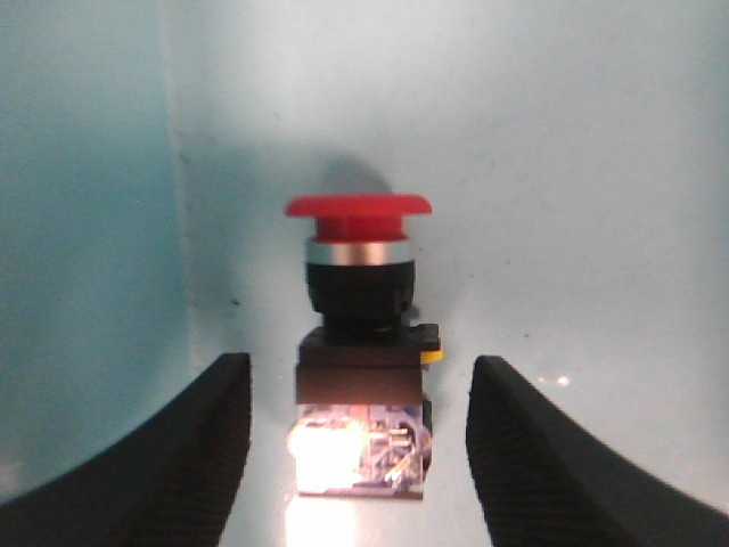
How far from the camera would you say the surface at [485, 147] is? About 173 millimetres
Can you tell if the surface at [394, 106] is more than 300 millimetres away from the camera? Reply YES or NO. NO
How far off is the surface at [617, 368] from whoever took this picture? About 175 millimetres
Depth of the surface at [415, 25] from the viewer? About 172 millimetres
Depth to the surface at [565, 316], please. About 175 millimetres
